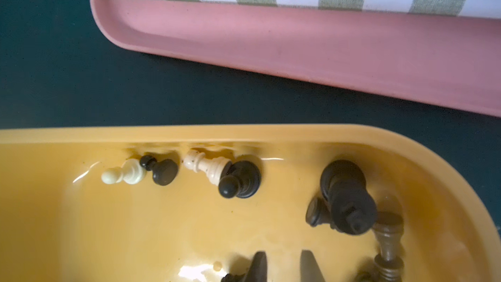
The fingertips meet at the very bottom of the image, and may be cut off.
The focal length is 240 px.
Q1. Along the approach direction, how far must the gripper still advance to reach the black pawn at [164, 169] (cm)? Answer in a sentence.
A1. The axial distance from the jaws to the black pawn at [164, 169] is 5.8 cm.

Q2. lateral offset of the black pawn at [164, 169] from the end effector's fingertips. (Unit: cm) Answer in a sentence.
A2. Taken left-right from the claw, the black pawn at [164, 169] is located 7.0 cm to the left.

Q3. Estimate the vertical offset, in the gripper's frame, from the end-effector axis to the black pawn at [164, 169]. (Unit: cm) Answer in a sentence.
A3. Viewed through the wrist-mounted camera, the black pawn at [164, 169] is displaced vertically from the gripper's boresight by 0.4 cm up.

